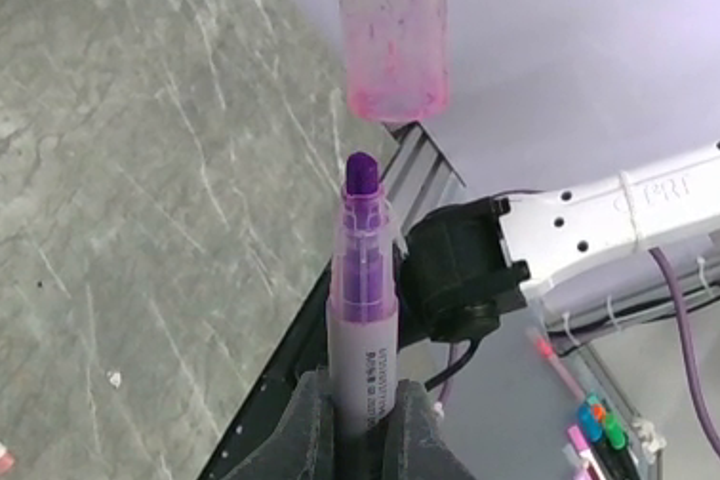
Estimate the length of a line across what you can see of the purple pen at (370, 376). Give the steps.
Real span ≈ 1.1 cm
Edge pixels: (330, 376), (395, 376)
Apparent span = 395 - 330 = 65 px
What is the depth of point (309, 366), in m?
0.522
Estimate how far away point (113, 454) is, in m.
0.389
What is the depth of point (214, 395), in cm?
45.6
